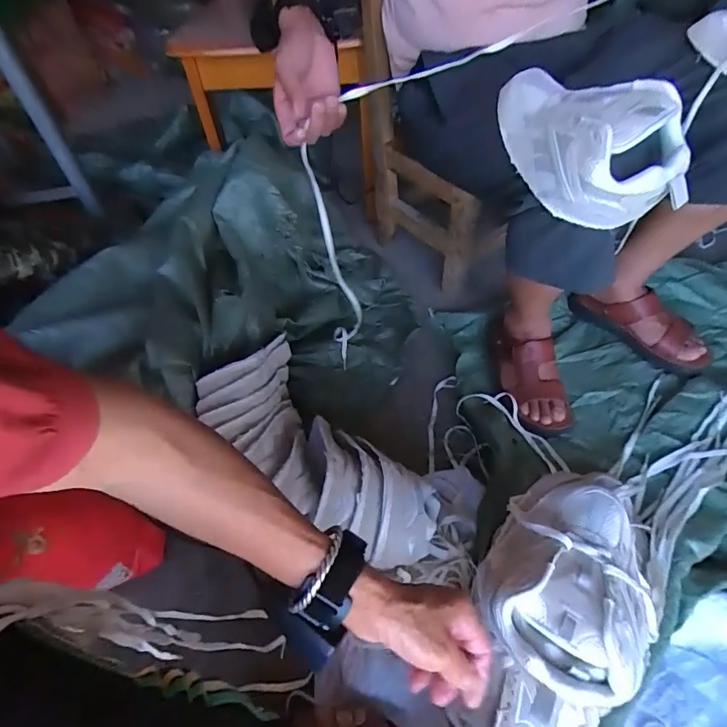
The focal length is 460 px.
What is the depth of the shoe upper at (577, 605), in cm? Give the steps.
Edge pixels: (569, 473), (569, 701)
Actual size ≈ 24.6 cm
Apparent size = 701 − 473 = 228 px
Depth = focal length × actual size / apparent size = 460 × 24.6 / 228 = 49.6 cm
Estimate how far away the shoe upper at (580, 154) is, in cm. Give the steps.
Edge pixels: (505, 148), (689, 149)
Actual size ≈ 21.8 cm
Apparent size = √((689 − 505)² + (149 − 148)²) = 184 px
Depth = focal length × actual size / apparent size = 460 × 21.8 / 184 = 54.5 cm
